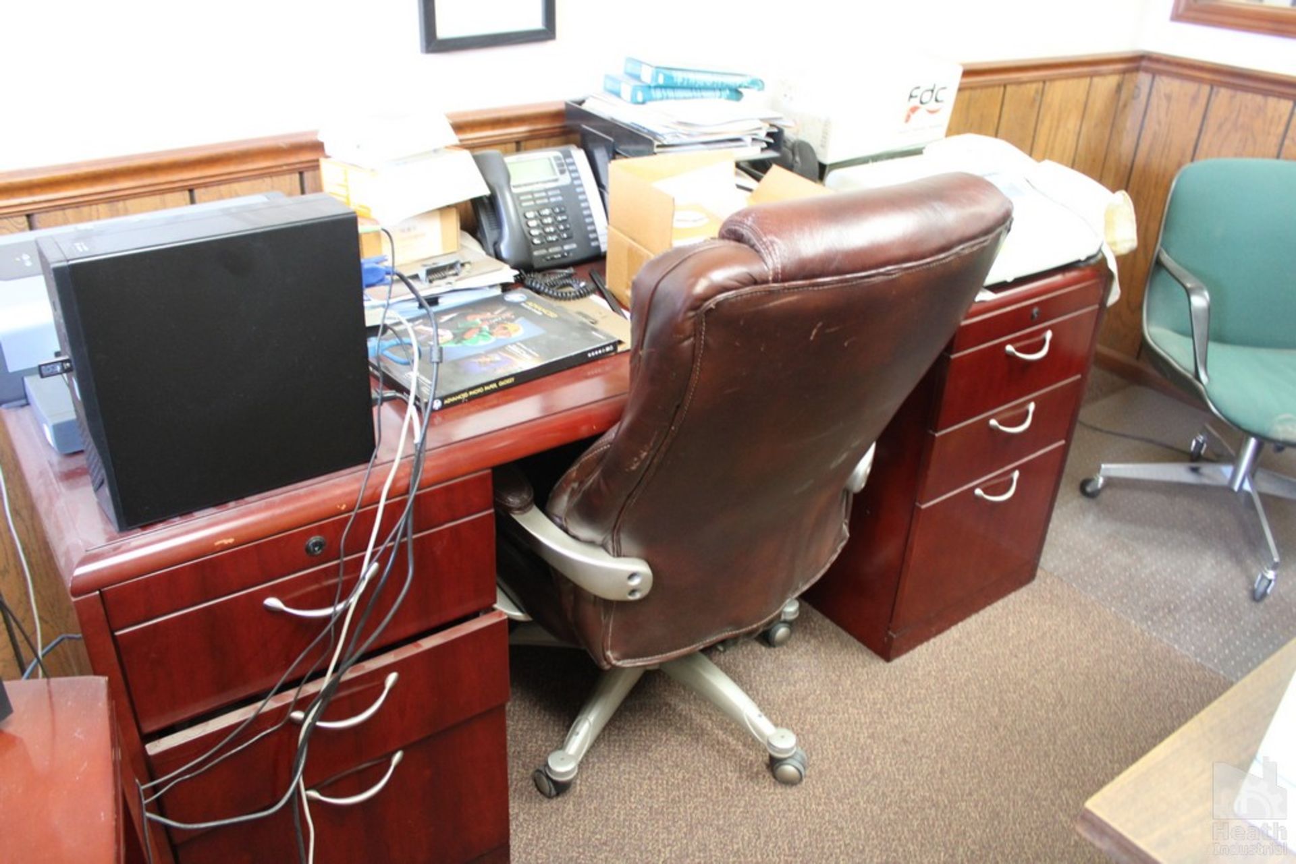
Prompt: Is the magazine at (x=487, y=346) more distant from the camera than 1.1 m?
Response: Yes.

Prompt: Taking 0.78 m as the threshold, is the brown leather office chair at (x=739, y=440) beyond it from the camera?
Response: Yes.

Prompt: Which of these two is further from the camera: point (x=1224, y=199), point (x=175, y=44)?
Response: point (x=1224, y=199)

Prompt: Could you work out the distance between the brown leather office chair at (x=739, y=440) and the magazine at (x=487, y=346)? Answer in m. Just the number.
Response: 0.46

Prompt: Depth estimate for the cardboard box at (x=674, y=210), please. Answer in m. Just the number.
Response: 2.32

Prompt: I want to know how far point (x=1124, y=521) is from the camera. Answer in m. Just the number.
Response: 3.41

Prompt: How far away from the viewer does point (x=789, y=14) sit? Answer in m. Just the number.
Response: 2.99

